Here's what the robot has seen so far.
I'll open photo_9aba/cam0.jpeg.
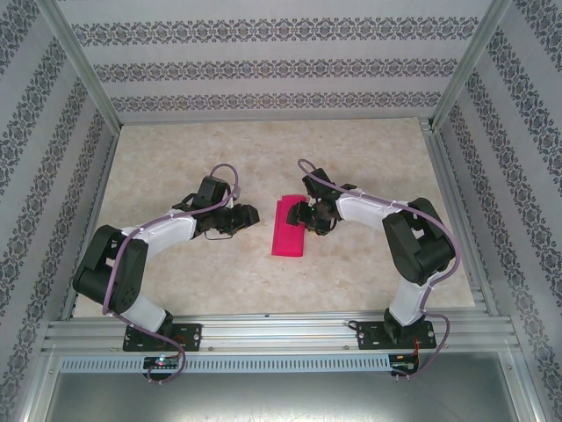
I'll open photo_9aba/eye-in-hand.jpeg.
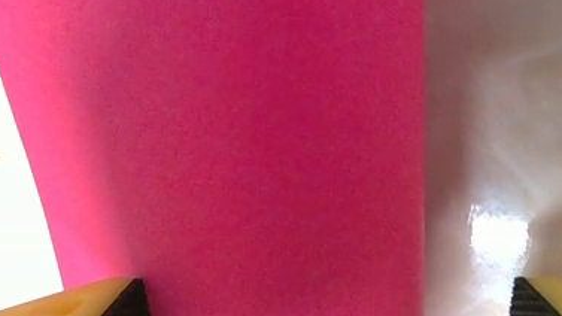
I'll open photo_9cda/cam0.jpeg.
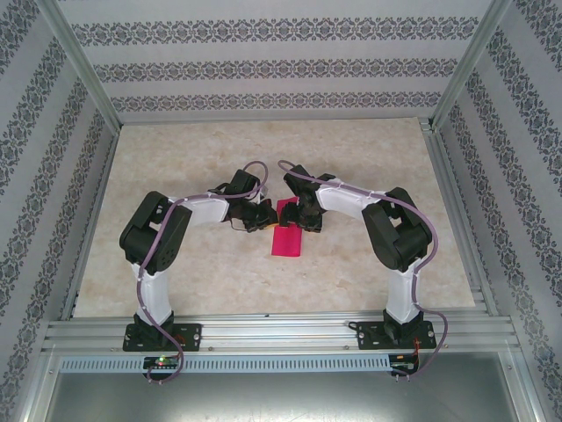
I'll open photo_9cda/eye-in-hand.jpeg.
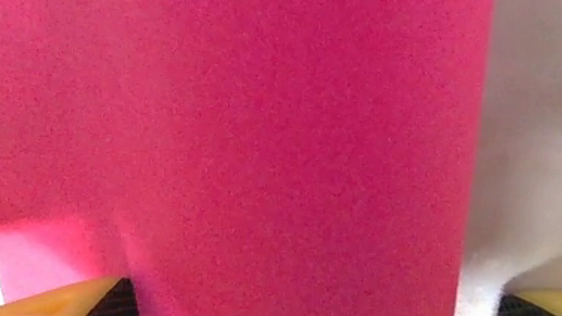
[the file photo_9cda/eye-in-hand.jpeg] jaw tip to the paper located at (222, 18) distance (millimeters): 48
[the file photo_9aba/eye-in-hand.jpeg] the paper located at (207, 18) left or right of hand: left
